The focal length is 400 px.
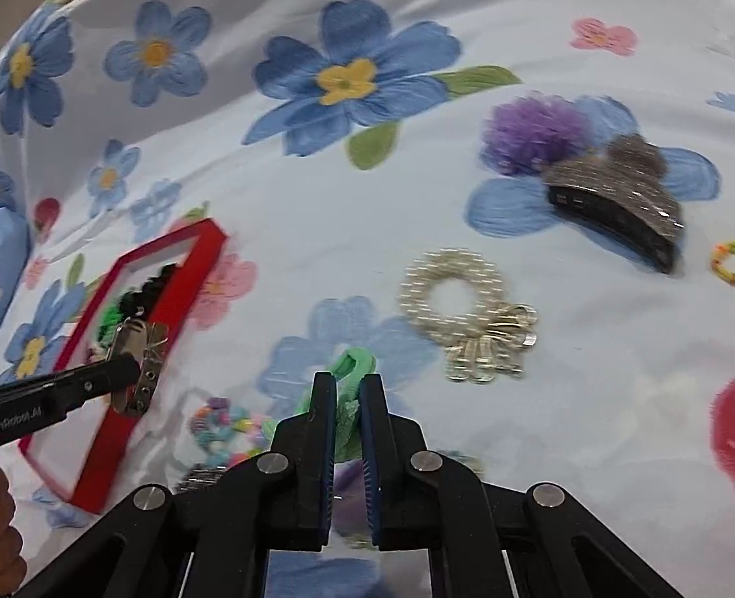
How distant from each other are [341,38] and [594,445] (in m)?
0.517

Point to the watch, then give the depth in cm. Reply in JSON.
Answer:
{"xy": [138, 354], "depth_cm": 22.0}

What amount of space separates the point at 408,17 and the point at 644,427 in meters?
0.505

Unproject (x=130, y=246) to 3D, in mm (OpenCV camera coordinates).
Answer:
(-337, -72, 497)

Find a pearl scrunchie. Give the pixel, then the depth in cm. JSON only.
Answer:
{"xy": [452, 296], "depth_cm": 22.1}

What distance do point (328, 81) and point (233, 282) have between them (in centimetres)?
29.4

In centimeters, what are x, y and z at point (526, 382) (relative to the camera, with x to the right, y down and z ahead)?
(7.5, 4.0, 17.5)

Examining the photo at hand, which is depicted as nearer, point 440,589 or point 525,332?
point 440,589

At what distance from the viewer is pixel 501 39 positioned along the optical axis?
367mm

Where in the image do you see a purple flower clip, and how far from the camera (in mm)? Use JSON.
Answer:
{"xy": [529, 134], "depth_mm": 245}

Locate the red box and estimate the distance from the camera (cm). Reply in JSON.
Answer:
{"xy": [116, 442], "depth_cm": 24.3}

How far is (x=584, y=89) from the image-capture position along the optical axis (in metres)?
0.281

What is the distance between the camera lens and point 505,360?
0.186 m

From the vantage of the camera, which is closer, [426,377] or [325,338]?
[426,377]

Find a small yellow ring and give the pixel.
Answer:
(734,263)

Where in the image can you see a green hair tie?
[353,365]

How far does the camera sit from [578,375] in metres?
0.165

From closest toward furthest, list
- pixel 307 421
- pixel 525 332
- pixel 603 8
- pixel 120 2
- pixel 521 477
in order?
pixel 307 421 < pixel 521 477 < pixel 525 332 < pixel 603 8 < pixel 120 2

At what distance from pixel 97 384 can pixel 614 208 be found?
0.984 ft

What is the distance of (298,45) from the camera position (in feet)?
1.477

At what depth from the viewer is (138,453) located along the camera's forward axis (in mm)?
243

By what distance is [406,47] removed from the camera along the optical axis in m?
0.416

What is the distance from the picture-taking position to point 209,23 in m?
0.429
